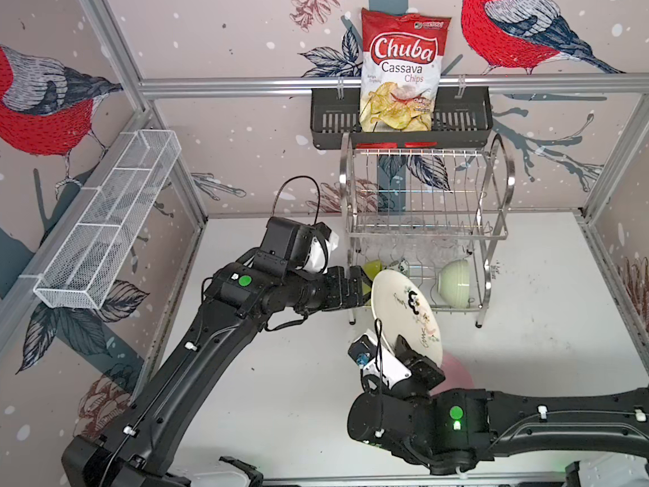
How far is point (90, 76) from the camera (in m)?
0.826
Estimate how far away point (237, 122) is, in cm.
104.6
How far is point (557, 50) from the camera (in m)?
0.924
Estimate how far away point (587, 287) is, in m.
1.071
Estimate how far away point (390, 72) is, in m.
0.856
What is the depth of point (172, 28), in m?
0.867
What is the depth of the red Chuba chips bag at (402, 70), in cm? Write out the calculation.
Actual size ~ 17.1 cm
Endpoints: (362, 70), (443, 70)
Size in the image = 443 - 362 = 81 px
Focal length ~ 410 px
Depth = focal length * actual size / size in the image = 410 * 17.1 / 81 = 86.6 cm
